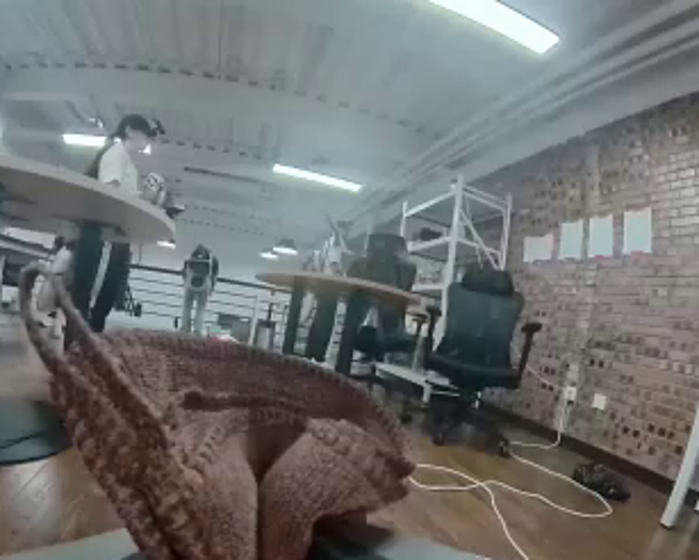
distance camera pixel (517, 233)
3.02 meters or so.

Looking at this photo, would you say the bunched brown knitted cloth near (219, 445) is nearer to the camera than pixel (570, 420)?
yes

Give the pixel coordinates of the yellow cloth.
The camera can't see the yellow cloth from here.

